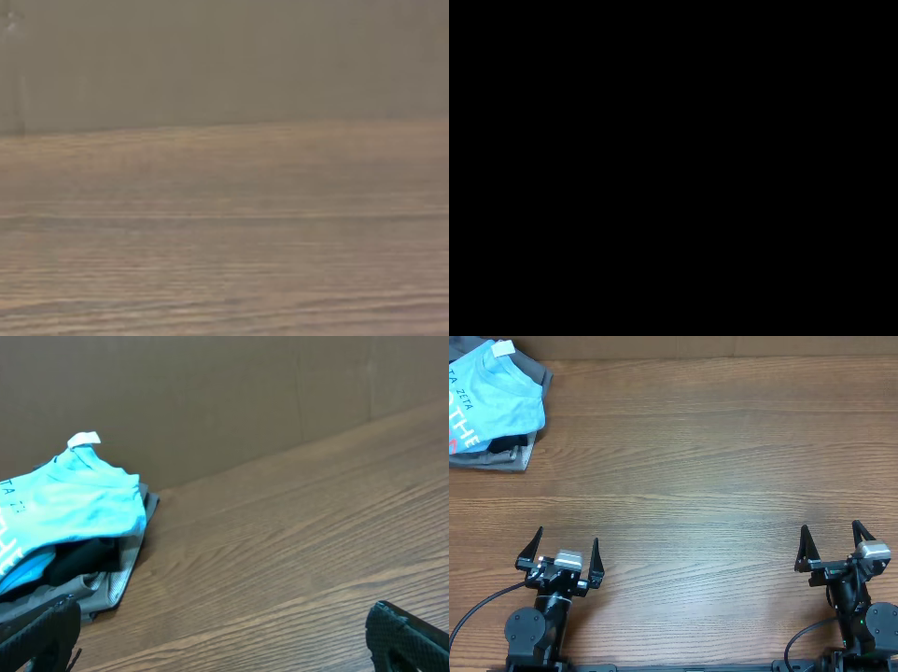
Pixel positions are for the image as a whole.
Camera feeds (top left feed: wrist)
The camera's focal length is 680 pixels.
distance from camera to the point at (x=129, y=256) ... 450 mm.
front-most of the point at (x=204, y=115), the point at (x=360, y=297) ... The point at (x=360, y=297).
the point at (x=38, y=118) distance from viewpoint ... 616 mm.
